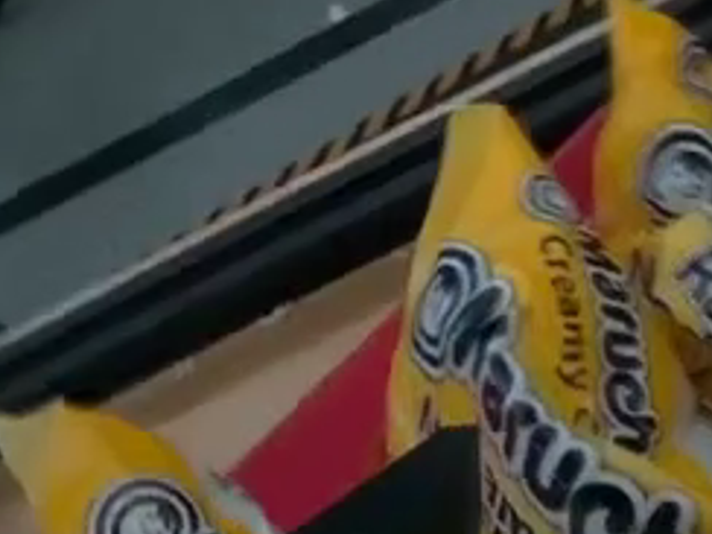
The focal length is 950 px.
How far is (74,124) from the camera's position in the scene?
163.1 cm

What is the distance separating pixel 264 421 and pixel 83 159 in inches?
55.08

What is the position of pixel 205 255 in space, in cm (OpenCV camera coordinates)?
(-4.0, -0.3, 28.1)

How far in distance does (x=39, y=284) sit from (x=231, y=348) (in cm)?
129.2

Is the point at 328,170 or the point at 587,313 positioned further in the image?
the point at 328,170

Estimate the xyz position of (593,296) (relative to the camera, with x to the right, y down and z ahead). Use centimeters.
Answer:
(3.6, 0.4, 14.0)

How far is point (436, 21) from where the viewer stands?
1.423 meters

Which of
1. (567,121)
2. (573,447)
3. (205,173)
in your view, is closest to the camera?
(573,447)

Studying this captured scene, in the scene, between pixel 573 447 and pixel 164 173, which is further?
pixel 164 173

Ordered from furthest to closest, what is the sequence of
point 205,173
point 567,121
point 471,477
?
point 205,173, point 567,121, point 471,477

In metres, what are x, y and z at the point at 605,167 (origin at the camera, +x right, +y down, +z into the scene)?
(0.042, -0.017, 0.155)

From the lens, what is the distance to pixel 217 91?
1534 mm

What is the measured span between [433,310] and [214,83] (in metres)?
1.442

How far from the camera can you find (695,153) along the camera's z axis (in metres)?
0.146

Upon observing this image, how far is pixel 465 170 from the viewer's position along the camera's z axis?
162 mm

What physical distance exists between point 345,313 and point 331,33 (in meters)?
1.295

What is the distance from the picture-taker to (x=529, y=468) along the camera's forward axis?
0.412 ft

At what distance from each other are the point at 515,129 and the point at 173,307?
0.139m

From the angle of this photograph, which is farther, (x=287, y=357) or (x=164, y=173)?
(x=164, y=173)

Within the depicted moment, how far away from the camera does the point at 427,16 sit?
1.438 metres

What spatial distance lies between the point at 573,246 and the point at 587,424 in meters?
0.031

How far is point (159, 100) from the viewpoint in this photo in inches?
62.26

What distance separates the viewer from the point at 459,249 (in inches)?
6.00
